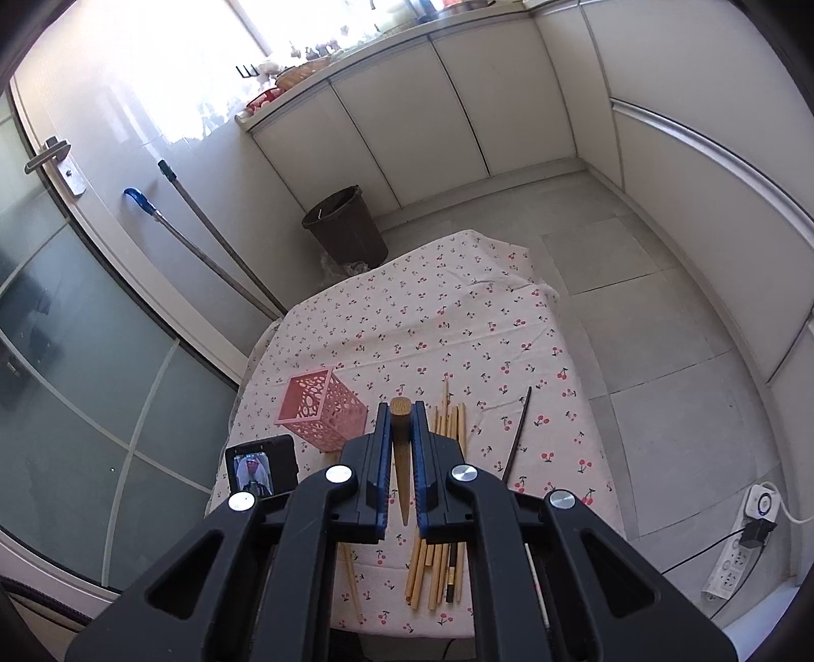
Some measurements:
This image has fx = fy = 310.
The true width of the dark bin is twenty-one centimetres.
The distance separating the wooden chopstick @ (401,443) and the dark bin @ (346,229) is roughly one hundred five centimetres.
